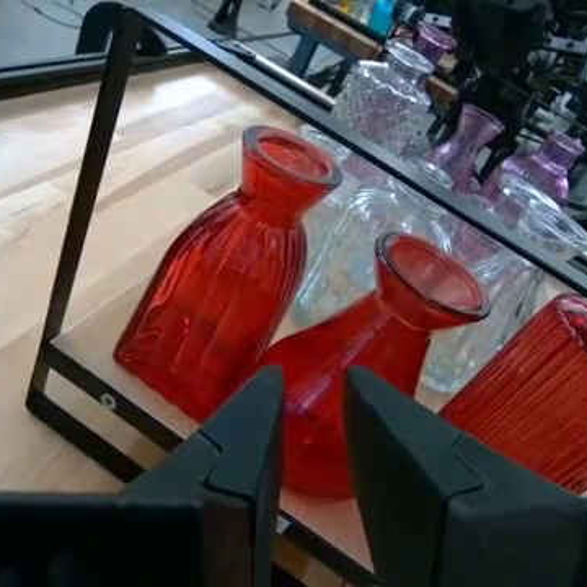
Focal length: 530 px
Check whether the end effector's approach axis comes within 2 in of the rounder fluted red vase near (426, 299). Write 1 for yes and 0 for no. 1
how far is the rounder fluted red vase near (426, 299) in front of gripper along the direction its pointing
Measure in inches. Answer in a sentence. I'd say 2.3 in.
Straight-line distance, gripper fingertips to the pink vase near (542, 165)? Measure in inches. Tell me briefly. Roughly 14.7 in.
